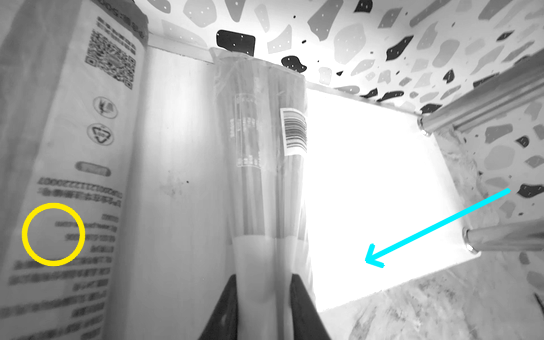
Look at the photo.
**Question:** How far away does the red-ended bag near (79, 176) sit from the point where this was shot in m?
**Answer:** 0.085

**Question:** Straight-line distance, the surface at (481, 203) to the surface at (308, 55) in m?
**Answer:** 0.504

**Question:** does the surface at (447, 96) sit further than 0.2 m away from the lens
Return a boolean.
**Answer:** true

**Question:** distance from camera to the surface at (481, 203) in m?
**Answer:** 0.439

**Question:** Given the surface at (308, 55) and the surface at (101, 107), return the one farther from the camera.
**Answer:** surface at (308, 55)

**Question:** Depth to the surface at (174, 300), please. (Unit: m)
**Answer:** 0.107

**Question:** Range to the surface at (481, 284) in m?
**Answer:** 0.341

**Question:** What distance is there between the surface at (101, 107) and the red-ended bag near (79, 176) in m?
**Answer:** 0.037

